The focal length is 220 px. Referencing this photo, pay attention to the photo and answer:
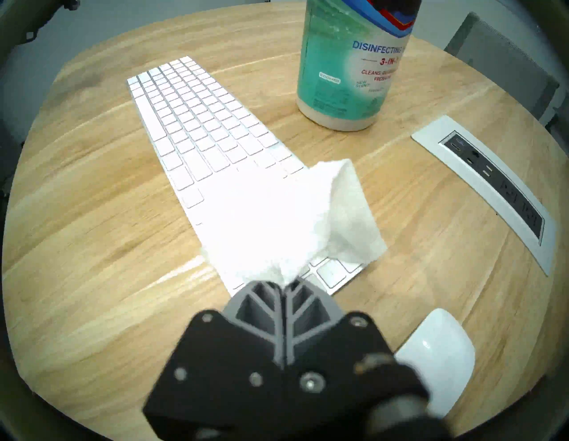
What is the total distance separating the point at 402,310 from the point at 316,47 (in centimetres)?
24.1

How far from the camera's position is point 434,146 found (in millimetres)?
252

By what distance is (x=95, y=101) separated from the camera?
0.271 meters

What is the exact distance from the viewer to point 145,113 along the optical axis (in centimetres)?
24.2

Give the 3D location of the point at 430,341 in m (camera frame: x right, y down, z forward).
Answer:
(0.098, 0.083, 0.124)

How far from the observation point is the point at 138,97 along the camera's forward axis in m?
0.263

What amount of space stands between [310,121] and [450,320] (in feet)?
0.795

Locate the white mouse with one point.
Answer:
(437, 354)

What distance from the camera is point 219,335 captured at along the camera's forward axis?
65 millimetres

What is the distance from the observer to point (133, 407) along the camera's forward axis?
104 millimetres

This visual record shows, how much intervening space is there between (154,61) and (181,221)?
0.361 m

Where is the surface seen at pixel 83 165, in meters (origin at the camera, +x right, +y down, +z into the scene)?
(-0.218, -0.056, 0.204)

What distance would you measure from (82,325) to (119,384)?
5.1cm

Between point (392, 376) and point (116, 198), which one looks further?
point (116, 198)

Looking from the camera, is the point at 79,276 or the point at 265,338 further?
the point at 79,276

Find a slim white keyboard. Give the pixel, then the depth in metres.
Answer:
[196, 122], 0.234 metres

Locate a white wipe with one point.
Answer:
(270, 222)

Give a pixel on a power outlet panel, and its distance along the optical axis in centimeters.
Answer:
(491, 187), 22.3 centimeters

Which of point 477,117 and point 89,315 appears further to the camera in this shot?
point 477,117

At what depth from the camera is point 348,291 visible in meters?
0.154

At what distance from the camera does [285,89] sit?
0.296 metres

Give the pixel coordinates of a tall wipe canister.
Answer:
[354,62]
